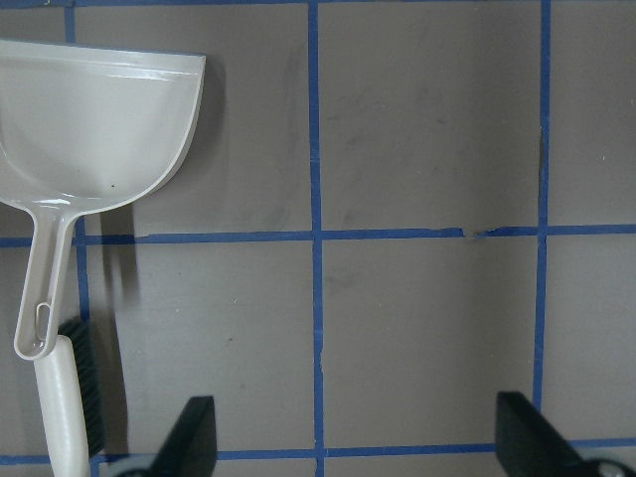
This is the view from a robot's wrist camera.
Does the robot need to move its hand up or down, as its camera sees things, to point at the white dustpan near (97, 123)?
up
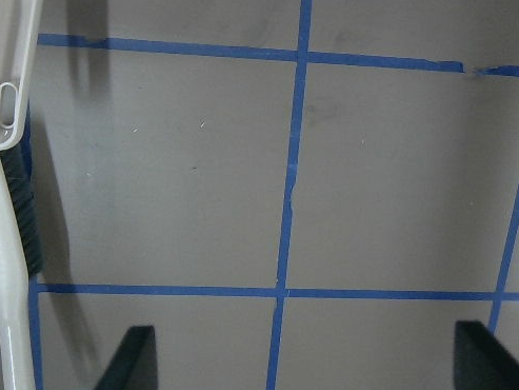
Does the robot need to move its hand up or down, as its camera sees things, to point at the dustpan handle near (14, 32)?
up
